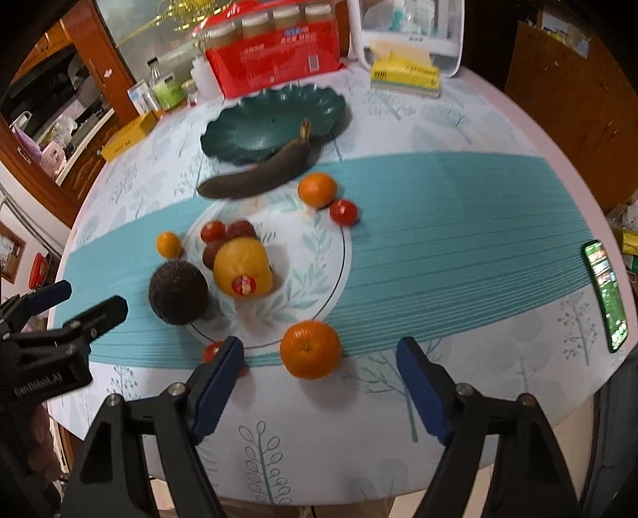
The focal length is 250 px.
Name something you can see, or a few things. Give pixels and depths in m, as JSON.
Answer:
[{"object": "blackened banana", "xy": [259, 173], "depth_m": 0.253}, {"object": "green dish", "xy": [255, 132], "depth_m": 0.333}]

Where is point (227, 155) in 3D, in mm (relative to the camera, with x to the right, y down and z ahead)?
(-132, -168, 299)

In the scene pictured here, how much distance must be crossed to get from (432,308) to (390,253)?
2.53 inches

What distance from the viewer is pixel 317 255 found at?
0.232 meters

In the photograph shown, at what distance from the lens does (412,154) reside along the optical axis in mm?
275

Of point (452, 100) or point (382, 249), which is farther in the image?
point (452, 100)

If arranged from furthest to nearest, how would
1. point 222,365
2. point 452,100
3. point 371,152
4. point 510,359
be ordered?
point 452,100 > point 371,152 > point 510,359 > point 222,365

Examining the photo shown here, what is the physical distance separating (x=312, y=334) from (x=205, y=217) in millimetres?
209

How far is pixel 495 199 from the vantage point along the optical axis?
23.2 centimetres

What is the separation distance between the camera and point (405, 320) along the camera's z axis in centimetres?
19.6

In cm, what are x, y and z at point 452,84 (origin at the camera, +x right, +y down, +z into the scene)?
(30.6, -43.9, 37.0)

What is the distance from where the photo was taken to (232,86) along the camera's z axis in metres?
0.394

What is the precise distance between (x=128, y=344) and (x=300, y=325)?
22.9cm

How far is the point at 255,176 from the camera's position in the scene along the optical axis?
0.253m

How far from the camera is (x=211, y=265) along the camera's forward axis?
0.722 feet

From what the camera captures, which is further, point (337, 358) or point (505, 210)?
point (505, 210)

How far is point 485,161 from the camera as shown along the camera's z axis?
0.846 feet

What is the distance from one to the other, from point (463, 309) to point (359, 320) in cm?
9.7
